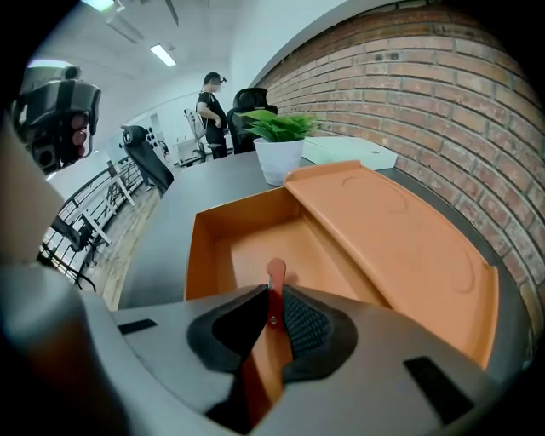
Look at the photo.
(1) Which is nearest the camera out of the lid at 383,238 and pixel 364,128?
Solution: That's the lid at 383,238.
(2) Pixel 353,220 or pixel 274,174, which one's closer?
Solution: It's pixel 353,220.
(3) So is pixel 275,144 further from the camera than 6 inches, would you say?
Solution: Yes.
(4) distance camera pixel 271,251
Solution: The camera is 6.4 inches from pixel 271,251.
